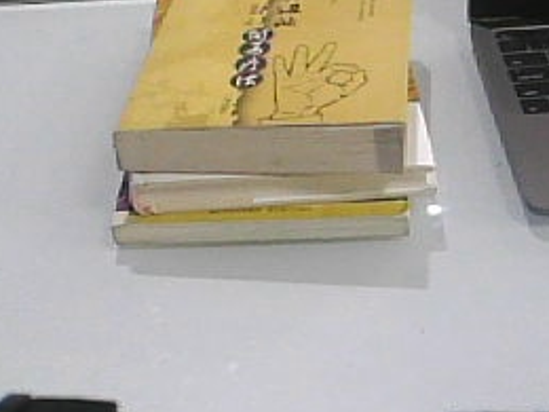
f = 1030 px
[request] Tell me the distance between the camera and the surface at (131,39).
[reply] 72.9cm
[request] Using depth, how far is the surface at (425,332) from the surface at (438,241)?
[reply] 6.8cm
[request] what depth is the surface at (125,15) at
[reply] 75.6cm
